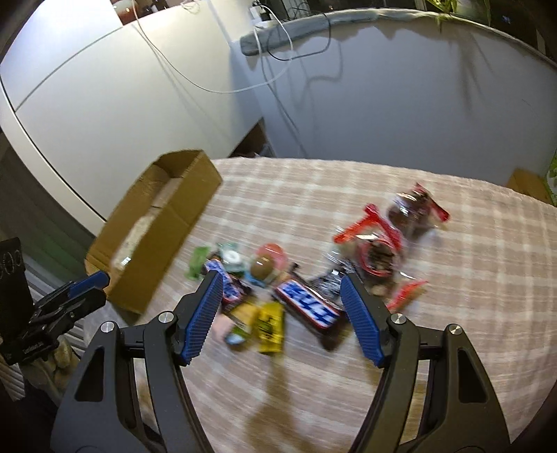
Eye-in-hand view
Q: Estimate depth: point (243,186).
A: 12.3 in, roughly.
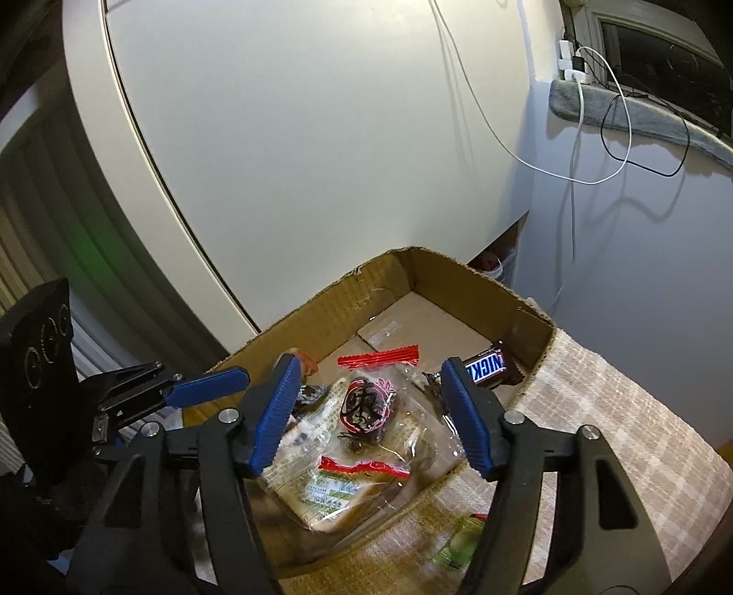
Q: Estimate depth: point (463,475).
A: 6.4 in, roughly.
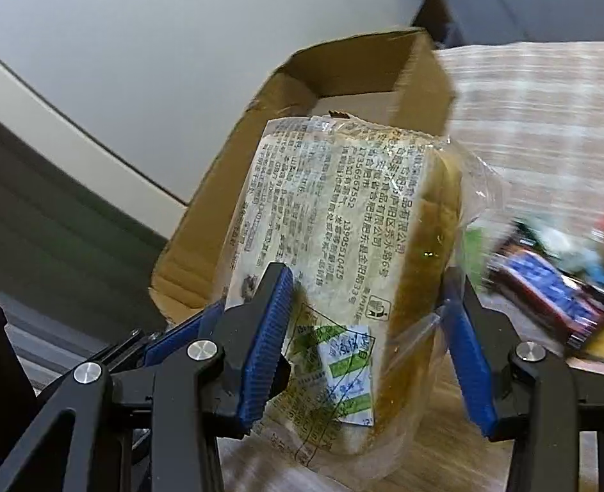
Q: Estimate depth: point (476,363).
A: 3.0 in, roughly.
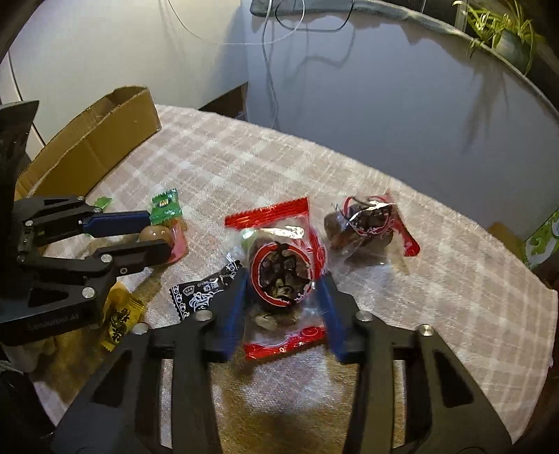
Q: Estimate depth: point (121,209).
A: 6.6 in, roughly.
